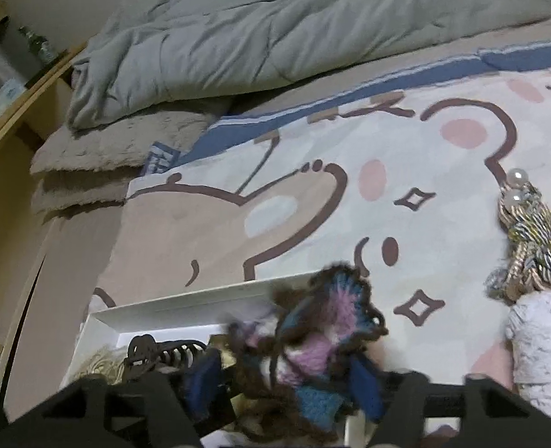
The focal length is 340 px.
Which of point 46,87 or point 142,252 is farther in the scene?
point 46,87

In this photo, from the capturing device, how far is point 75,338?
0.442 metres

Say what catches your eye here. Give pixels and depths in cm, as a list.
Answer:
- braided pearl ornament (529,237): 17.7 cm
- cartoon bear sheet (326,209): 32.5 cm

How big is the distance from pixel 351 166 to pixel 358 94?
5.35 inches

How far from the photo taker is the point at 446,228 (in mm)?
245

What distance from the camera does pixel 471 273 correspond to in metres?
0.212

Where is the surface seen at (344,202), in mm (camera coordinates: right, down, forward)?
(64, -21, 317)

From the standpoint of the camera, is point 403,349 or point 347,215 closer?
point 403,349

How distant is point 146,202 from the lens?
475 mm

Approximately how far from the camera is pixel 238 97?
2.192ft

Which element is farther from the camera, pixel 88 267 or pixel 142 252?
pixel 88 267

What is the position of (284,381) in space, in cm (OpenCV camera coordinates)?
(0.3, 5.7, 11.5)

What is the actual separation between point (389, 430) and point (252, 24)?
599mm

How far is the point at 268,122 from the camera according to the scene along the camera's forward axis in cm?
47.0

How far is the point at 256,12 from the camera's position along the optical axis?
0.537 m

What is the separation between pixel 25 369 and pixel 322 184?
0.607 m

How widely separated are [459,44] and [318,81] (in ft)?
0.790

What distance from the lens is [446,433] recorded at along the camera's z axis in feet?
0.468
